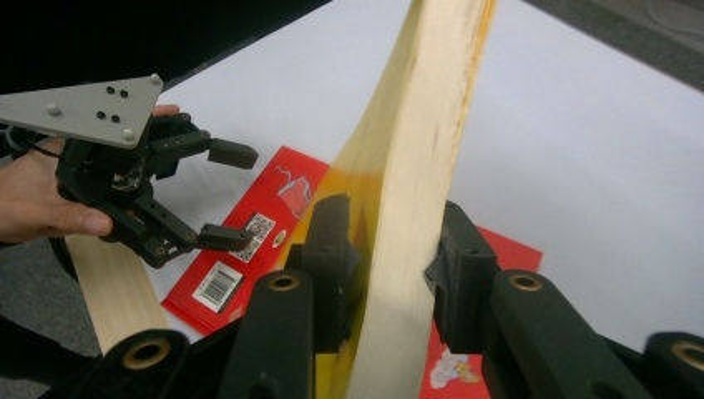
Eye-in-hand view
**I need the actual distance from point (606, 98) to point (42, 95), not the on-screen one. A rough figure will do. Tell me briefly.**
I get 441 millimeters.

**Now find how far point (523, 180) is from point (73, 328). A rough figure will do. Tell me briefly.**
Straight line: 1215 millimeters.

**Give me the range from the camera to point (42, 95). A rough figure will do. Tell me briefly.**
It's 196 millimeters away.

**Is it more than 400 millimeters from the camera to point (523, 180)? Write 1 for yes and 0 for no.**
0

